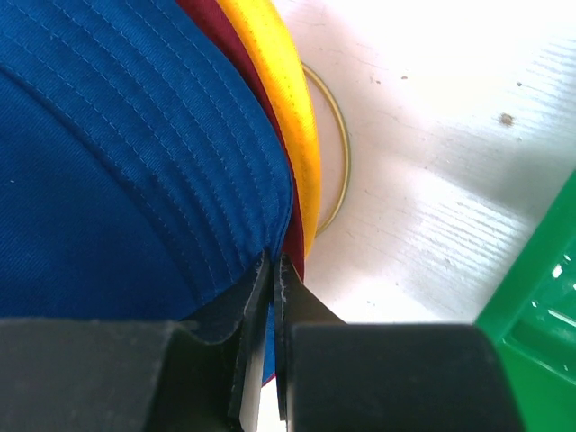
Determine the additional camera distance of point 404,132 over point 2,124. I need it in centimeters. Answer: 5.3
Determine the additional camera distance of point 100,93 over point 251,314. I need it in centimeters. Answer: 6.9
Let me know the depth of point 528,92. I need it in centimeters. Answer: 15.8
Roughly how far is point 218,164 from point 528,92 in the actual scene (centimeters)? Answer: 14.4
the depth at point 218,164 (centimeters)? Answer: 15.7
